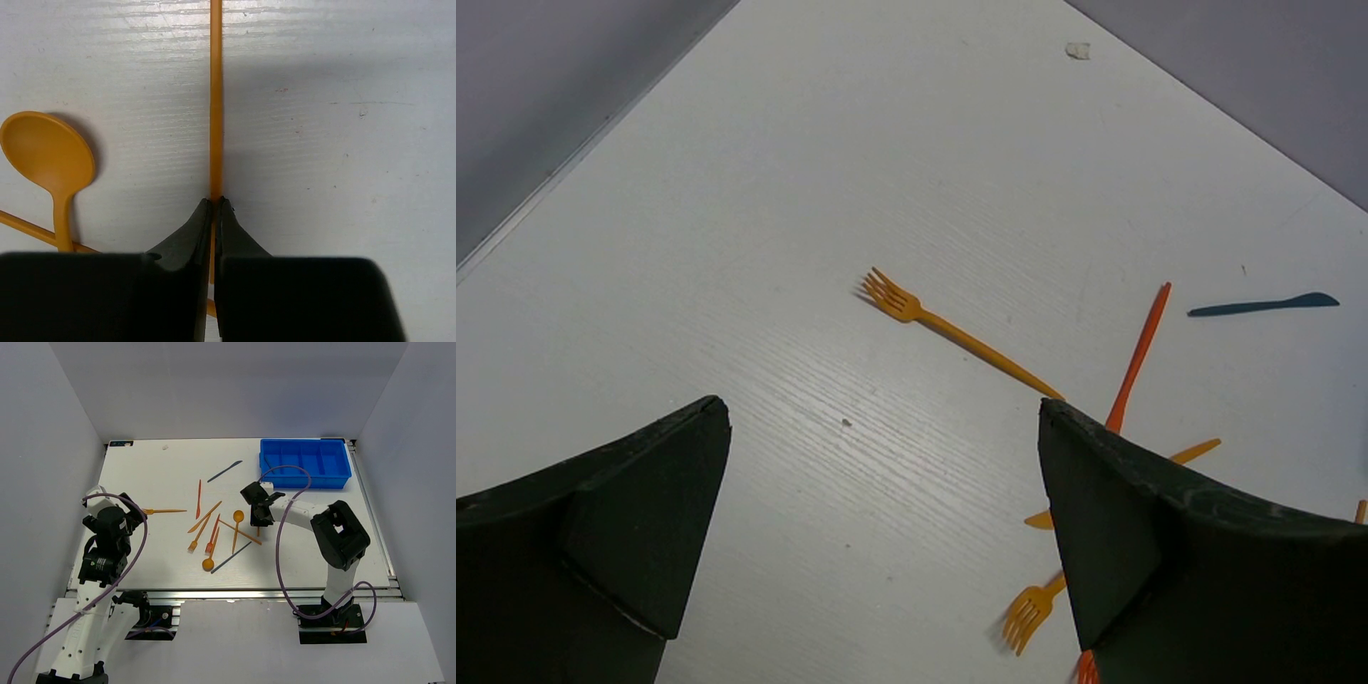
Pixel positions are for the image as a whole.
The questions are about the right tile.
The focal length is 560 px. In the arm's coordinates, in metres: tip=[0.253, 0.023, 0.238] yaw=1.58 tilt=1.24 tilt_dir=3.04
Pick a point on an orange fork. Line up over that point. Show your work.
Orange fork: at (955, 332)
Spot straight below the gripper: (786, 488)
Error right in the image ≈ 0.116 m
Error up in the image ≈ 0.117 m
Image right, in the arm's axes = (cos(yaw), sin(yaw)) = (cos(1.58), sin(1.58)) = (-0.009, 1.000)
Image up, in the arm's axes = (-sin(yaw), cos(yaw)) = (-1.000, -0.009)
Move = error right × image right + error up × image up = 0.116 × (-0.009, 1.000) + 0.117 × (-1.000, -0.009) = (-0.118, 0.115) m
New position = tip + move = (0.253, 0.023) + (-0.118, 0.115) = (0.135, 0.138) m
Length of the move = √((-0.118)² + 0.115²) = 0.165 m
Lined up before the move (within 0.02 m)? 0.165 ≥ 0.02, so no
